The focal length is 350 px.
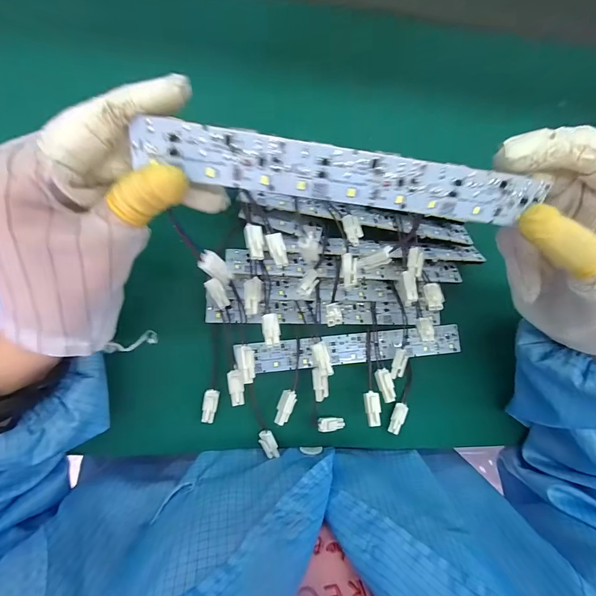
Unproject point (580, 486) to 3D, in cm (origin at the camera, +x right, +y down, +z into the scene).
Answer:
(23.3, 15.5, 29.0)

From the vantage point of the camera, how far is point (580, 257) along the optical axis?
165 mm

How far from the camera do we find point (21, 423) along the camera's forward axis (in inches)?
8.22

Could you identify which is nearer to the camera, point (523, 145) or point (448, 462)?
point (523, 145)

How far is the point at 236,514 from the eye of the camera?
0.732 ft

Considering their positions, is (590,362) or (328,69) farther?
(328,69)

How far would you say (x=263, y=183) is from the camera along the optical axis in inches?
6.28

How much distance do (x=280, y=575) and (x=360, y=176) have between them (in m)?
0.20

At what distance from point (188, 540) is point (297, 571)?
2.66 inches

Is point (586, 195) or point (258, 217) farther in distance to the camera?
point (258, 217)

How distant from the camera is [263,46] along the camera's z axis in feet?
1.13

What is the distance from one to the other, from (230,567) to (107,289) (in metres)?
0.16

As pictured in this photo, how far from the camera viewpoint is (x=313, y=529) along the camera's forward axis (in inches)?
8.09

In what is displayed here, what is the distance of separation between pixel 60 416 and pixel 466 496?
1.045 feet

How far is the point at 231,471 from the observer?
0.908 ft

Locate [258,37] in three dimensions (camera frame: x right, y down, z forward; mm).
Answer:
(-38, -254, 343)

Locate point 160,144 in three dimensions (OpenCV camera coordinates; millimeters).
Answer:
(-57, -64, 147)

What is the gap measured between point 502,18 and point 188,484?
1.834 ft

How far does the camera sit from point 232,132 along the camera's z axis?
14.6 centimetres

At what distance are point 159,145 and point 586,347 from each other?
0.26 metres

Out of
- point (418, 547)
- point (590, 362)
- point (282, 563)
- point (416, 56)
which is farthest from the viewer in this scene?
point (416, 56)

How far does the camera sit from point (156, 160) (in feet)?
0.49

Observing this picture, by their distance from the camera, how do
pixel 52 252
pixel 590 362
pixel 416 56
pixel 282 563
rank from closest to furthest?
pixel 52 252 < pixel 282 563 < pixel 590 362 < pixel 416 56
